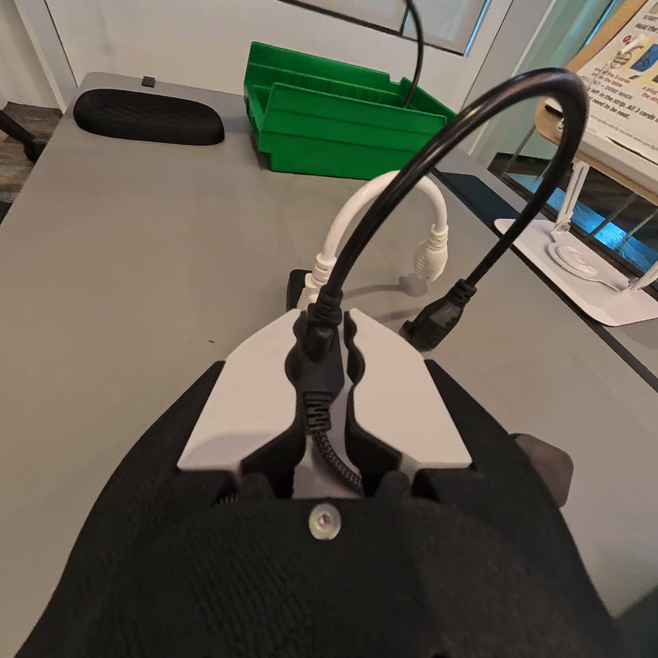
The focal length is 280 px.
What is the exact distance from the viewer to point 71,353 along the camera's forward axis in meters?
0.185

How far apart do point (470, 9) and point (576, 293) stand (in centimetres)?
346.2

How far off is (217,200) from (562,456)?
39.1cm

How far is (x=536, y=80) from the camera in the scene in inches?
4.00

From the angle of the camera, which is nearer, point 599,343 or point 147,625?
point 147,625

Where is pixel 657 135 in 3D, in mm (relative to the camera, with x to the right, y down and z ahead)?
(331, -195, 278)

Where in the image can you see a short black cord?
[463,117]

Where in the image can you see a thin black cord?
(418,64)

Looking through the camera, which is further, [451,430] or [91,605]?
[451,430]

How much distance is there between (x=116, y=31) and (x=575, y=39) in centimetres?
412.9

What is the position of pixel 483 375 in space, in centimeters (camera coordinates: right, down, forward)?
(14.0, 4.2, 25.0)

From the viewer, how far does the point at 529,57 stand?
8.262ft

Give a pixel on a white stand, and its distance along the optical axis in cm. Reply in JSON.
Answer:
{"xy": [569, 277], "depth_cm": 38.7}

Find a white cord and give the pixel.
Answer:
(356, 199)

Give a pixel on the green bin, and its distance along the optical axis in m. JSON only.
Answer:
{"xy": [338, 142], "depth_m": 0.386}

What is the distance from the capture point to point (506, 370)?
0.260 m

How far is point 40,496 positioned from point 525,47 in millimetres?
3727

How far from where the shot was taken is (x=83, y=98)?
370 millimetres

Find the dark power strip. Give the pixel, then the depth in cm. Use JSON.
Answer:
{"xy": [320, 374], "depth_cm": 18.6}

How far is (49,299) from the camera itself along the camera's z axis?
0.205 meters

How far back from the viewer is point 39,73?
5.739 ft

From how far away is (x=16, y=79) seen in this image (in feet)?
5.705

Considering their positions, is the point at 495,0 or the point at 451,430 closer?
the point at 451,430
